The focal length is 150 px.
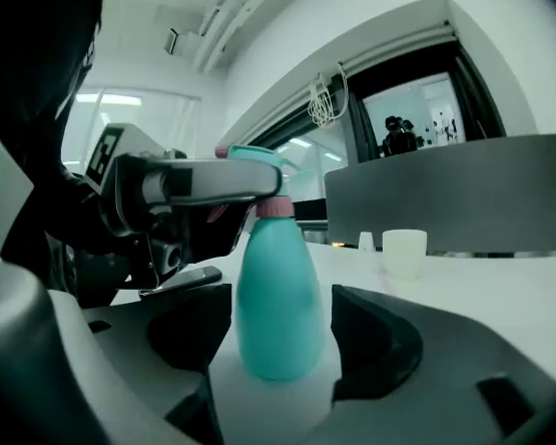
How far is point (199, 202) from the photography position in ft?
0.297

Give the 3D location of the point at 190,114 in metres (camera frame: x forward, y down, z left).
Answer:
(1.360, -1.222, 1.014)

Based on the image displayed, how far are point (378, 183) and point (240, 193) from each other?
391mm

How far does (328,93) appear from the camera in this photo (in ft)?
2.369

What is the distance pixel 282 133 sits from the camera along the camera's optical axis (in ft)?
4.833

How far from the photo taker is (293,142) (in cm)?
153.9

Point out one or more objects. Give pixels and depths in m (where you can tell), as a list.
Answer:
- pink collar [276,207]: 0.105 m
- teal spray bottle [278,296]

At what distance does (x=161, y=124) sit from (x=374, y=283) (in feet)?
6.865

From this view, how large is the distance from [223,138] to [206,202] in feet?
5.802

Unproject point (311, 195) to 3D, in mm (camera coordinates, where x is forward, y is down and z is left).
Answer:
(1611, -289, -362)

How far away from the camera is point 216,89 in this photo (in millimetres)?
1451

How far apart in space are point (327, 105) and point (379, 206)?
0.770 meters

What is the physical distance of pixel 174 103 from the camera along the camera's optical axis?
123.9 centimetres

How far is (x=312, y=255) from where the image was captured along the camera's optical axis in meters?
0.443

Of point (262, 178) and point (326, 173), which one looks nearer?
point (262, 178)

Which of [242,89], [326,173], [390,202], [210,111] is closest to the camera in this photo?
[390,202]

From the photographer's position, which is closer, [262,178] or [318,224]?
[262,178]

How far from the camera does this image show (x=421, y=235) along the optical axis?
0.210 meters
